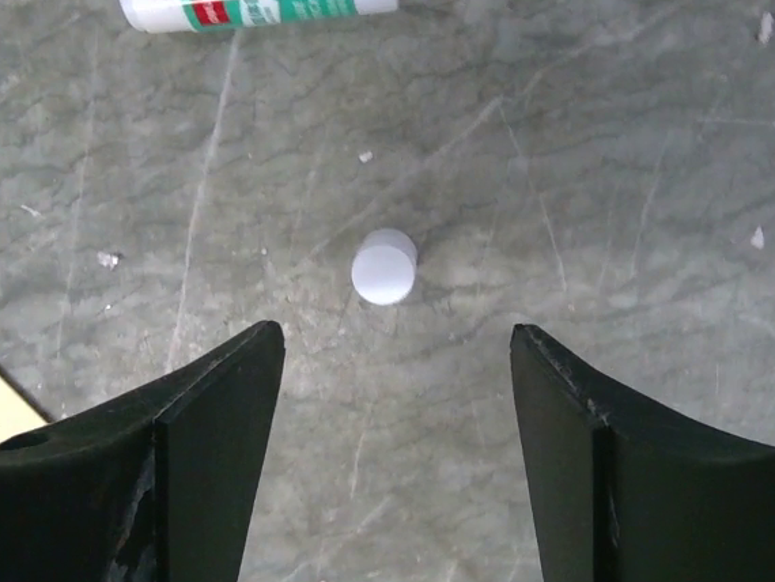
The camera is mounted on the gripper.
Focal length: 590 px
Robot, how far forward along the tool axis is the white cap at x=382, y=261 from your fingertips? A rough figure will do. Something like 4 centimeters.
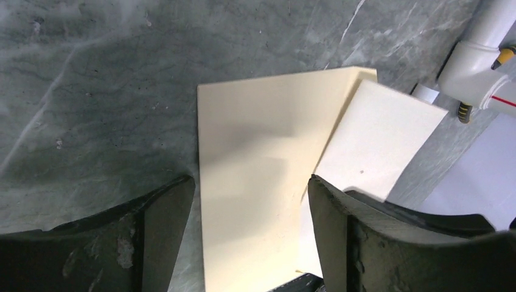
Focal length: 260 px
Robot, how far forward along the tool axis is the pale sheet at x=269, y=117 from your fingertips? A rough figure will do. Something like 3 centimeters.
